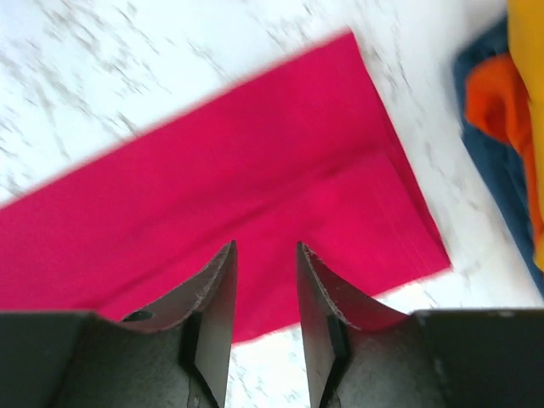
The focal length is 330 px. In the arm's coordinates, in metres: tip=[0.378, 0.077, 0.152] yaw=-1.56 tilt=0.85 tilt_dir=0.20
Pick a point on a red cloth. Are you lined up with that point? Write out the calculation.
Red cloth: pixel (293, 157)
Where the gripper would land if lowered vertically: (301, 223)
Offset right in the picture ≈ -0.006 m
Offset up in the picture ≈ 0.055 m
Picture right, in the arm's axes = (cos(yaw), sin(yaw)) = (cos(-1.56), sin(-1.56)) = (0.011, -1.000)
Picture up, in the arm's axes = (-sin(yaw), cos(yaw)) = (1.000, 0.011)
Move = offset right × picture right + offset up × picture up = -0.006 × (0.011, -1.000) + 0.055 × (1.000, 0.011) = (0.055, 0.007) m
New position = tip + move = (0.378, 0.077) + (0.055, 0.007) = (0.433, 0.084) m
Length of the move = √(0.055² + 0.007²) = 0.055 m
Lined up (within 0.02 m)? 0.055 ≥ 0.02, so no
